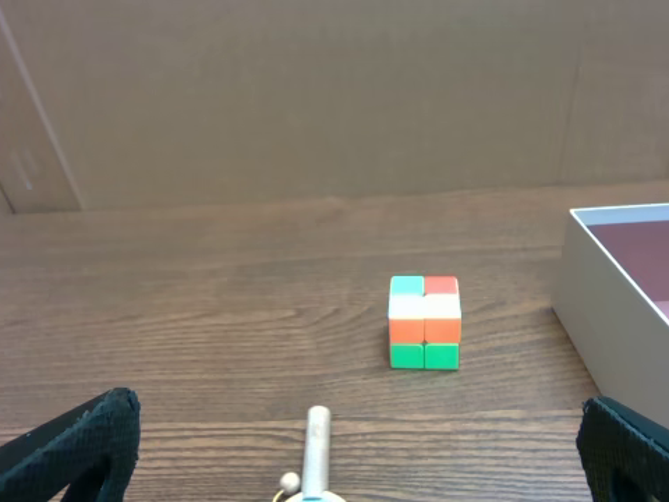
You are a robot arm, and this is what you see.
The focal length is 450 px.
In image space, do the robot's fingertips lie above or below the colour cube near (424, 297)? The robot's fingertips appear below the colour cube near (424, 297) in the photo.
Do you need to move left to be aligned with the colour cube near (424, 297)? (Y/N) N.
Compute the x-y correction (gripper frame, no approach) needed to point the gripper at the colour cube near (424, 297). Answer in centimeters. Shift 4.3 cm to the right and 9.8 cm down.
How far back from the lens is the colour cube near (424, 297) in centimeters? Somewhere near 32.1 cm.
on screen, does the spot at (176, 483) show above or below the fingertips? The spot at (176, 483) appears below the fingertips in the image.
